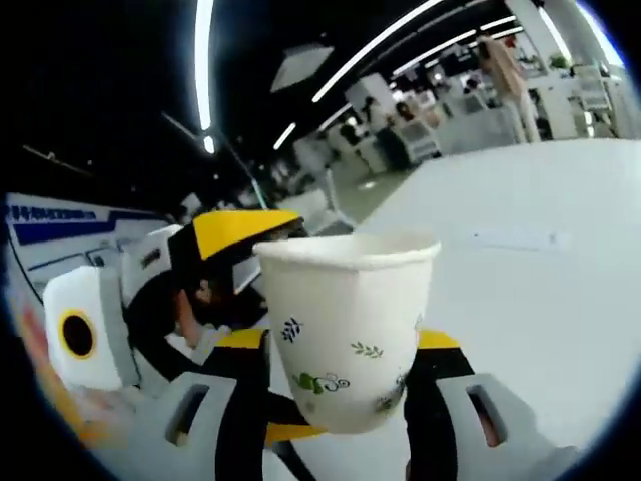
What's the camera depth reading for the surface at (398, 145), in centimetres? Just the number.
332.9
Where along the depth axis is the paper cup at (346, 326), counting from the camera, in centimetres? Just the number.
5.1
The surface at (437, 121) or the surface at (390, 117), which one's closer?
surface at (437, 121)
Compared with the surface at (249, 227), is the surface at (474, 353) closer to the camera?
no
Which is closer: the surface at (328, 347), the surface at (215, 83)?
surface at (328, 347)
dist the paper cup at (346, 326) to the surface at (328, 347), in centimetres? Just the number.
0.9
